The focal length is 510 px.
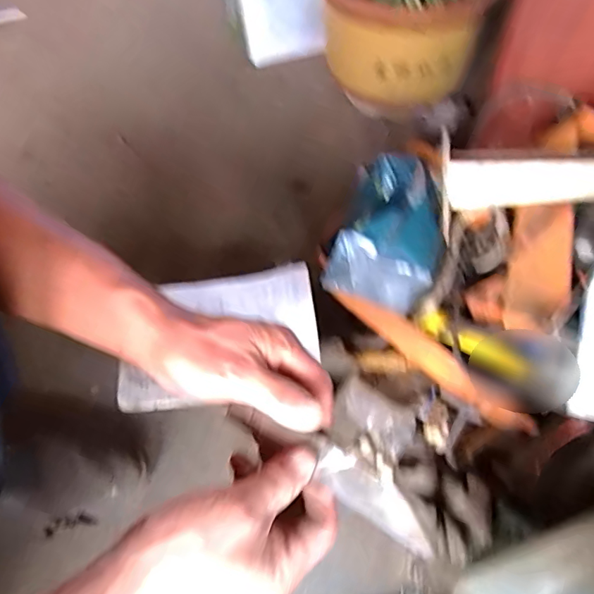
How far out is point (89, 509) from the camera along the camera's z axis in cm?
50.3

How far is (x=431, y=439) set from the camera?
523mm

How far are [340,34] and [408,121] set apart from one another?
0.507 ft

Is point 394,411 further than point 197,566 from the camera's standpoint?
Yes

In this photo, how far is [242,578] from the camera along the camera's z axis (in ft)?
0.857

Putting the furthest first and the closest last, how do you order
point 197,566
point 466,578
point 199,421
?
1. point 199,421
2. point 466,578
3. point 197,566

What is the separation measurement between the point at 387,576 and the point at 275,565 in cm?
27.0

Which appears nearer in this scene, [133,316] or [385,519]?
[385,519]

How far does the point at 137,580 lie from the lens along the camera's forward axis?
9.79 inches

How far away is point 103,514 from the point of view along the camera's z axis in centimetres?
50.4

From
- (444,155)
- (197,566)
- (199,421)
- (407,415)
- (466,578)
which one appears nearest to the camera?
(197,566)

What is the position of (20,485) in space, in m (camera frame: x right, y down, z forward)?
(-0.272, 0.187, 0.496)

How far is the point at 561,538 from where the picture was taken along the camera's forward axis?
28.1 centimetres

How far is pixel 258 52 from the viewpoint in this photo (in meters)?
0.913

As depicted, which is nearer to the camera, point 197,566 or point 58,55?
point 197,566

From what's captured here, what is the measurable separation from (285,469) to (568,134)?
41.6cm

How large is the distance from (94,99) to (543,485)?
0.947m

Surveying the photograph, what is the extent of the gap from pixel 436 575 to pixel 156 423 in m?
0.342

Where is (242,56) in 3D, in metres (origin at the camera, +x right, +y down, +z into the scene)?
(-0.091, -0.406, 0.938)

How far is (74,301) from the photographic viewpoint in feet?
1.141

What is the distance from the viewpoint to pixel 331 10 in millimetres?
729

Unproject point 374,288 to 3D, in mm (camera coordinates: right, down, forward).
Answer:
(73, -6, 477)

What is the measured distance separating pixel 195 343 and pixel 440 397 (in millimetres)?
342
